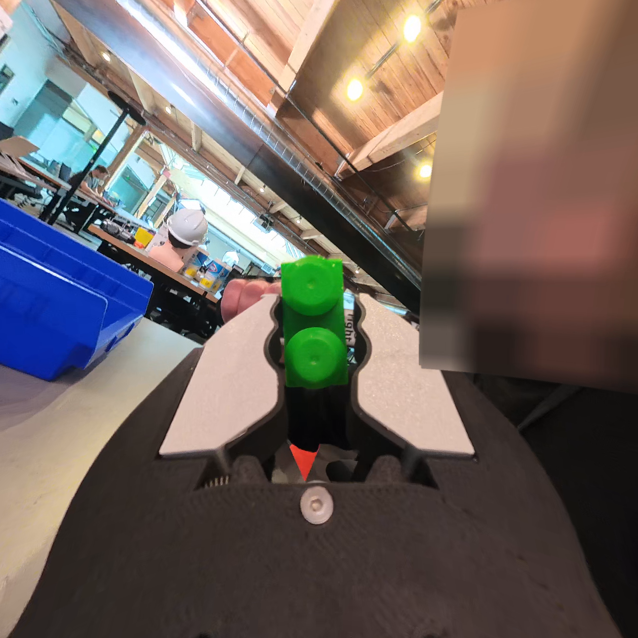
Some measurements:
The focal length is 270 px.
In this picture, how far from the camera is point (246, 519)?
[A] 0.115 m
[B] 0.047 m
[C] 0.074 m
[B] 0.047 m
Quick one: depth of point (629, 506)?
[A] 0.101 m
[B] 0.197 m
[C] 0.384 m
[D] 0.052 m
[B] 0.197 m
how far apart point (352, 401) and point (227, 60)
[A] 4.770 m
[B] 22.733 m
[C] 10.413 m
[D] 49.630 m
[A] 4.770 m
